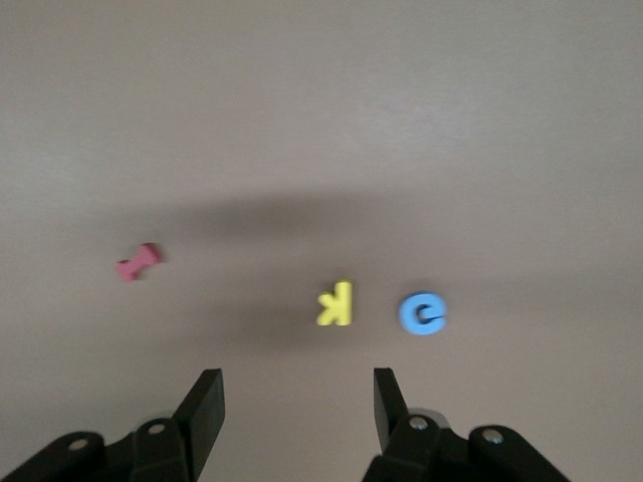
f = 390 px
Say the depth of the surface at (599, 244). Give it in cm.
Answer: 27.0 cm
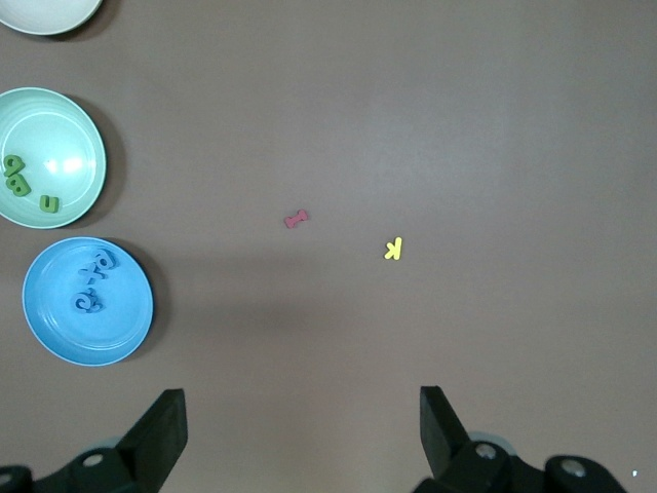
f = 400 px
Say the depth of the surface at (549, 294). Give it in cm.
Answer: 59.3 cm
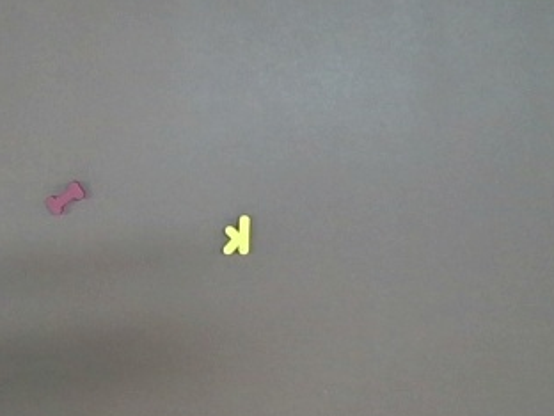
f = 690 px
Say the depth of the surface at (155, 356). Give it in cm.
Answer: 59.3 cm
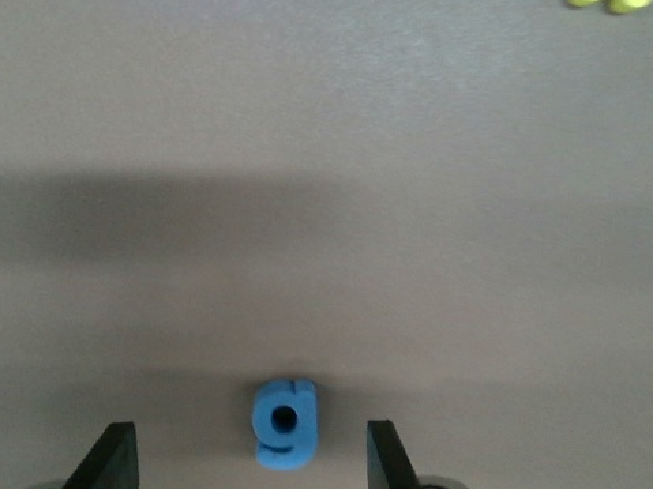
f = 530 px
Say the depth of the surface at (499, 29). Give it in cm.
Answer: 17.3 cm
